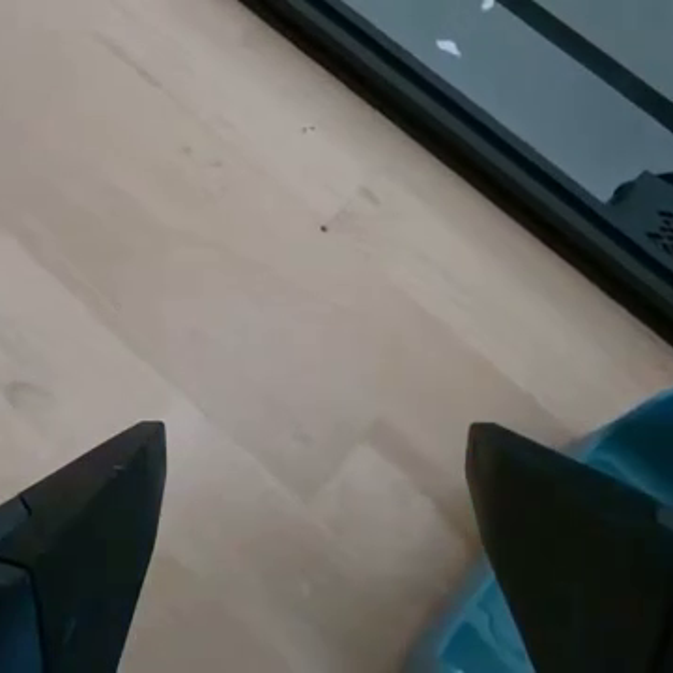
How do I reposition the tool tip sideways and up or down so it's aimed at the teal bin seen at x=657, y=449? A rough figure will do. -> 138 mm right, 62 mm down
Robot, how far forward along the gripper's axis is the teal bin from your fingertips? A rough figure will do. -> approx. 101 mm
